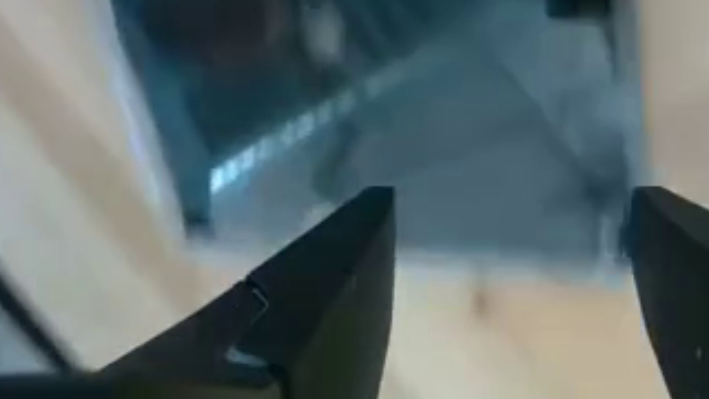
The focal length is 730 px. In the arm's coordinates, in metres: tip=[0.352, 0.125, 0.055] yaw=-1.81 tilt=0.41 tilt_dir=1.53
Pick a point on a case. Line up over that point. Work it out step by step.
Case: at (353, 18)
Spot straight below the gripper: (626, 70)
Error right in the image ≈ -0.069 m
Error up in the image ≈ 0.005 m
Image right, in the arm's axes = (cos(yaw), sin(yaw)) = (cos(-1.81), sin(-1.81)) = (-0.237, -0.972)
Image up, in the arm's axes = (-sin(yaw), cos(yaw)) = (0.972, -0.237)
Move = error right × image right + error up × image up = -0.069 × (-0.237, -0.972) + 0.005 × (0.972, -0.237) = (0.021, 0.066) m
Goal = tip + move = (0.352, 0.125) + (0.021, 0.066) = (0.373, 0.191) m
Distance to move = √(0.021² + 0.066²) = 0.069 m
Lined up before moving (within 0.02 m)? 0.069 ≥ 0.02, so no
